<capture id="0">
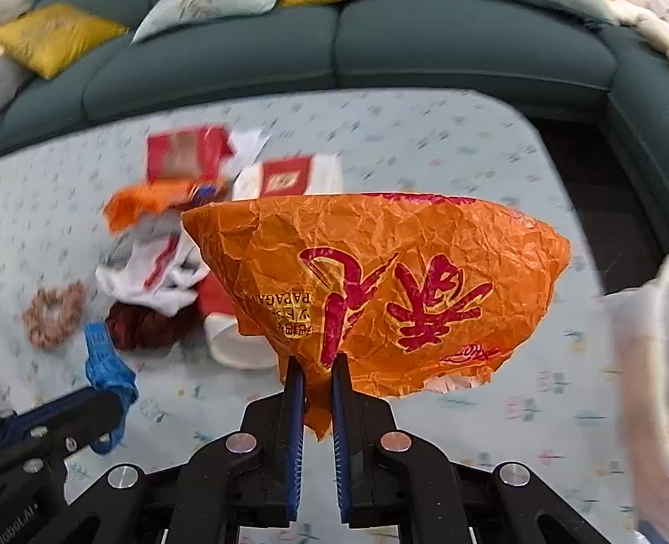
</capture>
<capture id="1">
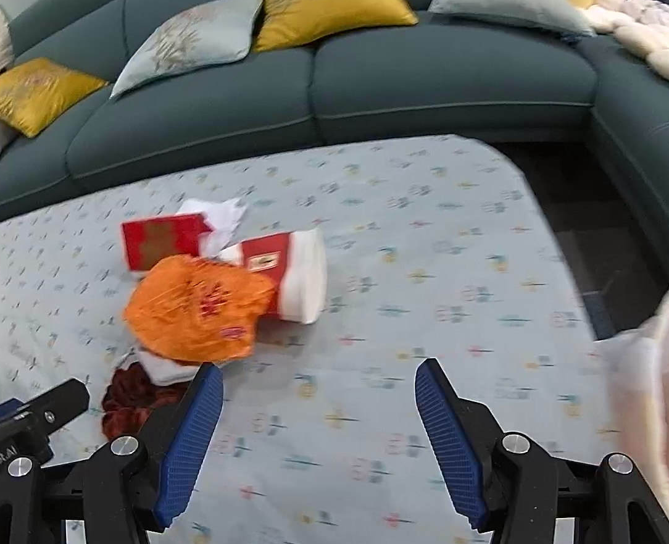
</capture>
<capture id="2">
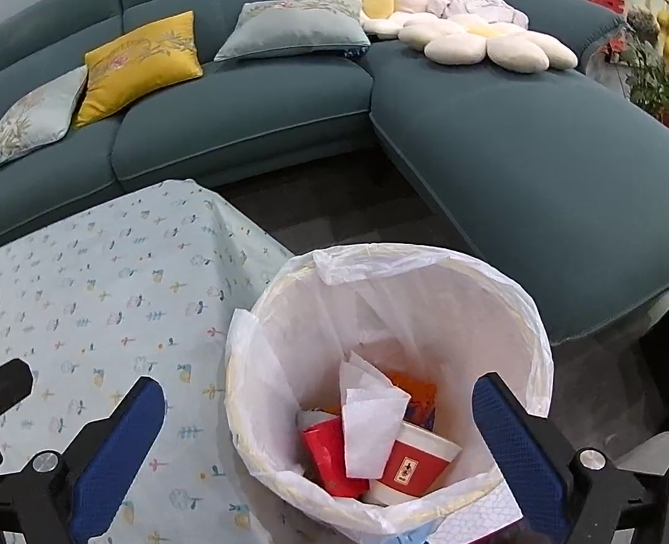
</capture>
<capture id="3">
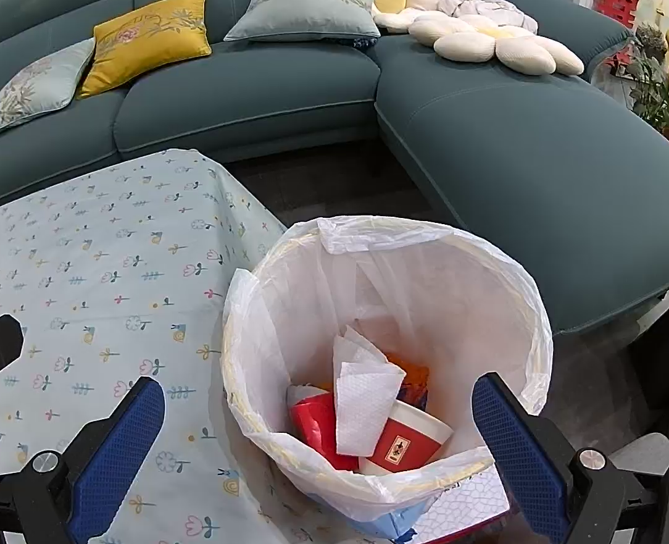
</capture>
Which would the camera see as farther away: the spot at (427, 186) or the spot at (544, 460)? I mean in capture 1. The spot at (427, 186)
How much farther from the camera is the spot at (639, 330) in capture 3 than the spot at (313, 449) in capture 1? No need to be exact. 549 mm
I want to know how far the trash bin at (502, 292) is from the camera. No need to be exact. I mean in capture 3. 317 mm
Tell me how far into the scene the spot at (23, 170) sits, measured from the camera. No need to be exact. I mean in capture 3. 741 mm
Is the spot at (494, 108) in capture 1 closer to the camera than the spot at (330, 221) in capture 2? Yep
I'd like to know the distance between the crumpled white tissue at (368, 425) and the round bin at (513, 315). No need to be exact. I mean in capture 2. 171 mm
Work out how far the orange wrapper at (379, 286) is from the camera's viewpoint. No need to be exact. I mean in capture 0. 111 mm
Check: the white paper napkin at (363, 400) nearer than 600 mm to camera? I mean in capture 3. Yep
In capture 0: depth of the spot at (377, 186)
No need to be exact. 344 mm
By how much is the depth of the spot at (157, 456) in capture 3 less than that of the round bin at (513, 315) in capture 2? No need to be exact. 69 mm
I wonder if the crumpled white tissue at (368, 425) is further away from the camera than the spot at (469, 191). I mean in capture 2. Nope
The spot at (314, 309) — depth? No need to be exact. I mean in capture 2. 369 mm
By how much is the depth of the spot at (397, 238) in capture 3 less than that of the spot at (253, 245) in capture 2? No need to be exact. 212 mm
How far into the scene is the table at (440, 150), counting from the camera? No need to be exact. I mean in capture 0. 367 mm
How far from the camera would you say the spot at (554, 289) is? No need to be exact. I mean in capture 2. 456 mm
